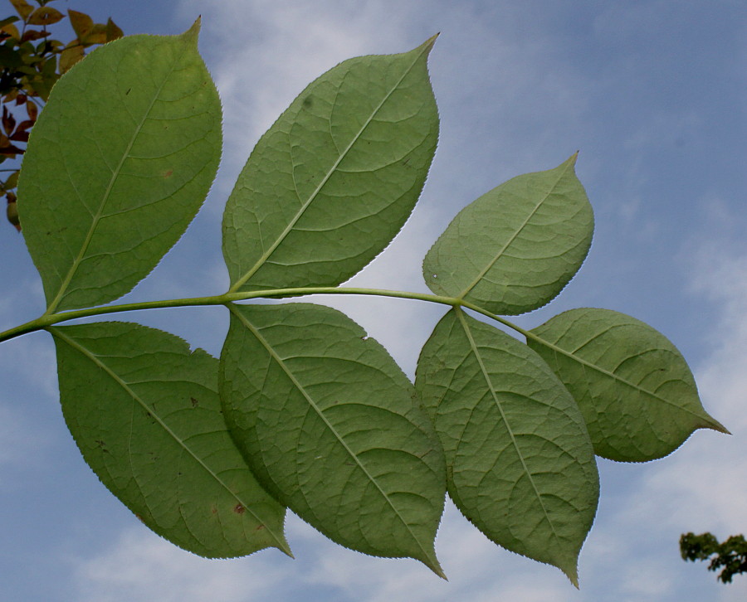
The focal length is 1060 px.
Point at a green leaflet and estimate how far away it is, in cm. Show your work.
Pixel: (118, 165)
Opposite edges: (51, 312), (195, 23)
Size in pixels = √((195 - 51)² + (312 - 23)²) = 323 px
True size ≈ 9.0 cm
Depth = focal length × true size / size in pixels = 1060 × 9.0 / 323 = 29.5 cm
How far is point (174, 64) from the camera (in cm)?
29.3
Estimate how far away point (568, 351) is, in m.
0.321
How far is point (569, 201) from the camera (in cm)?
33.4
